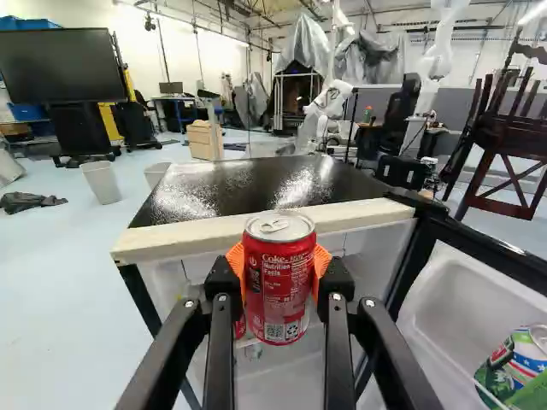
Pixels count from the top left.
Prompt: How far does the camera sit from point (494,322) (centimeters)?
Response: 27

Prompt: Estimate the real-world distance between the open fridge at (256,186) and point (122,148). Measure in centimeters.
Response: 529

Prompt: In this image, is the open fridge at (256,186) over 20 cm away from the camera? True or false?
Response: true

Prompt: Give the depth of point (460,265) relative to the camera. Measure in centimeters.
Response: 28

